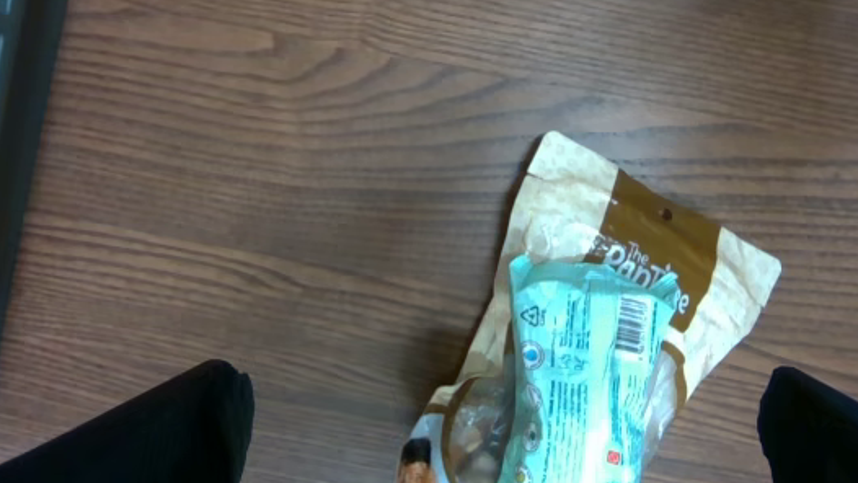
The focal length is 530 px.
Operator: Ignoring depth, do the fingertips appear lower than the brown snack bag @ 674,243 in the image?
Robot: Yes
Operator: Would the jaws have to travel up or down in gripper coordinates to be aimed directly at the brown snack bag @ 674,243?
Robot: Down
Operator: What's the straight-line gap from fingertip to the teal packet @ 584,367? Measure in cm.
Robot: About 15.4 cm
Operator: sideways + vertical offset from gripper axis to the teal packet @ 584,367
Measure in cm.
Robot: 4.0 cm to the right; 9.9 cm down
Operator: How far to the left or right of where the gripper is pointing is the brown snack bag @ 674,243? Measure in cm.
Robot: 9.1 cm to the right
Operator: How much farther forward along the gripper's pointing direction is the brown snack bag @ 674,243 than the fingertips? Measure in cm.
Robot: About 16.5 cm
